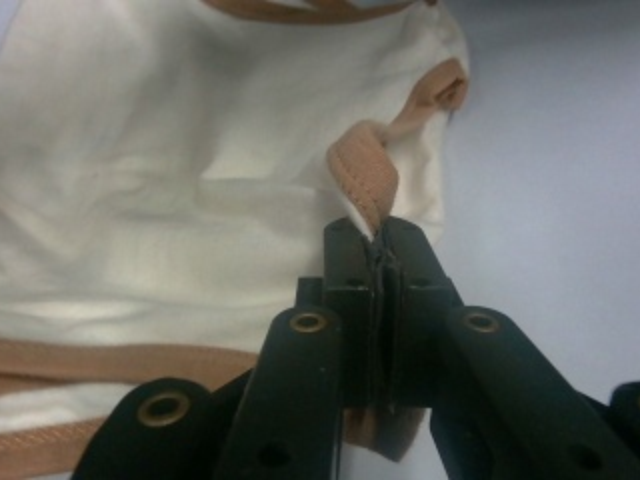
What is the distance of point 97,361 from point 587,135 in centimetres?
19.0

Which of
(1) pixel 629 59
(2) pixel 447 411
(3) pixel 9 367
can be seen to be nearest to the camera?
(2) pixel 447 411

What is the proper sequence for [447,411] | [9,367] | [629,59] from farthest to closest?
[629,59], [9,367], [447,411]

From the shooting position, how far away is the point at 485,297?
141mm

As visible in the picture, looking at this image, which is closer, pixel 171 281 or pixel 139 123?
pixel 171 281

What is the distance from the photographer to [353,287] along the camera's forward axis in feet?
0.264

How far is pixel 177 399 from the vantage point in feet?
0.198

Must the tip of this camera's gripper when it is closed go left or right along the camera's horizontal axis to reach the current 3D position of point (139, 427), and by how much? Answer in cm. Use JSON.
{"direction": "left", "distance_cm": 3.5}

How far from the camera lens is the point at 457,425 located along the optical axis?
68 millimetres

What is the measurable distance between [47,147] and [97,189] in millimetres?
38

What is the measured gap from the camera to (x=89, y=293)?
0.155 metres

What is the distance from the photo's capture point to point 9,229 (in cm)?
17.1

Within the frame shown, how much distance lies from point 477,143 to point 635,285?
0.073 m

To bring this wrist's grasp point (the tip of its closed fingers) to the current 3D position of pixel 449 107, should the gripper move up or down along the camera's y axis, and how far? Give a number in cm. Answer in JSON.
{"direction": "up", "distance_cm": 6.1}

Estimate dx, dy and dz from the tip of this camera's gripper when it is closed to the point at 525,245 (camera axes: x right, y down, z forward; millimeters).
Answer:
(59, -6, 34)

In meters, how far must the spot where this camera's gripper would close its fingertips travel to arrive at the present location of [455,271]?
0.048

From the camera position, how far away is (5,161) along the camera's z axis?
191mm

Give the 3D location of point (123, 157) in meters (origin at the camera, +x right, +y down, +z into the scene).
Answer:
(-0.085, -0.036, 0.188)

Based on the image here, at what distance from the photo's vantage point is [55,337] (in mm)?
145

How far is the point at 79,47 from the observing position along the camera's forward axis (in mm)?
221

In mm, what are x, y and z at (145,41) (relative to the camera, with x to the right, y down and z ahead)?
(-86, -98, 214)

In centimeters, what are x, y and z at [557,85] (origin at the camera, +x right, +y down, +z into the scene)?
(9.7, -6.3, 17.4)

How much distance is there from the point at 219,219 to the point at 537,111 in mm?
132

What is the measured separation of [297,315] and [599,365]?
105 mm

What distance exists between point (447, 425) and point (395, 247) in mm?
36

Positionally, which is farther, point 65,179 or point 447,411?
point 65,179

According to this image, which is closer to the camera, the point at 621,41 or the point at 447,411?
the point at 447,411
